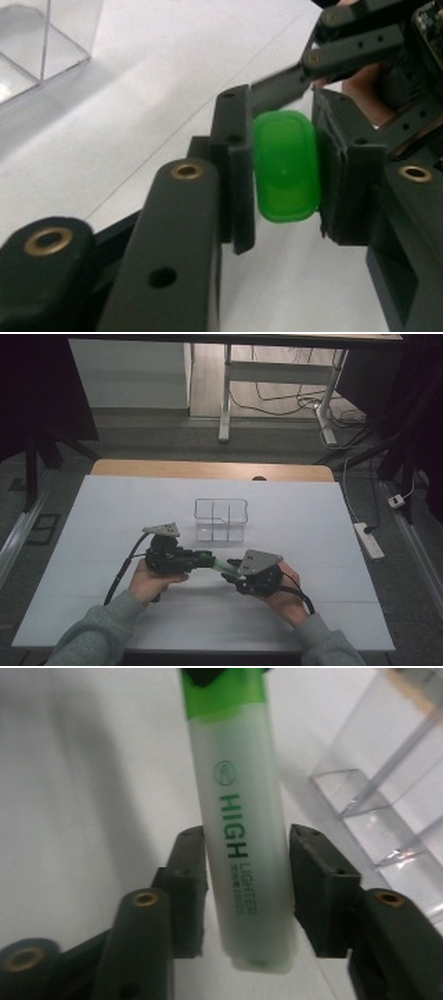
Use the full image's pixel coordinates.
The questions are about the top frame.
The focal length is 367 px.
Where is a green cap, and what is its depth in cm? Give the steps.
Position in the image: (287, 167)
Edges: (279, 110), (293, 222)
Size in the image = sqrt((293 - 279)^2 + (222 - 110)^2) = 113 px
Physical size: about 3.1 cm
Depth = focal length * physical size / size in the image = 367 * 3.1 / 113 = 10.1 cm
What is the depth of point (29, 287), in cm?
5.2
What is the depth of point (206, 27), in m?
0.32
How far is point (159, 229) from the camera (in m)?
0.06
